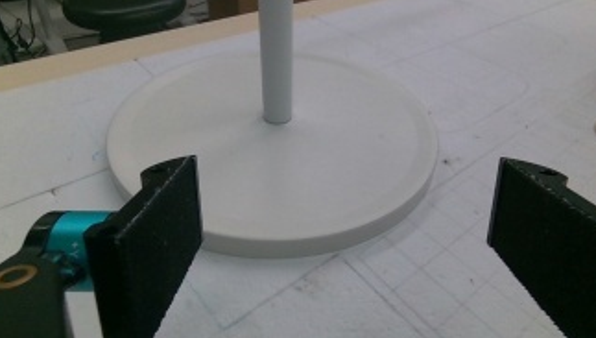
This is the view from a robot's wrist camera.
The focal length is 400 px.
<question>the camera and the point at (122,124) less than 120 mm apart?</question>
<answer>Nope</answer>
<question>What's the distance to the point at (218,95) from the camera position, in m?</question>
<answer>About 0.280 m</answer>
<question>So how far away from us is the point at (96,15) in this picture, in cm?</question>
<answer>About 99.3 cm</answer>
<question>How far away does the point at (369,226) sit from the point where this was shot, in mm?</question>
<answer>About 196 mm</answer>
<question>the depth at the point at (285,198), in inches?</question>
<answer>About 8.0 in</answer>
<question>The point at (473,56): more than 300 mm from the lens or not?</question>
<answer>Yep</answer>
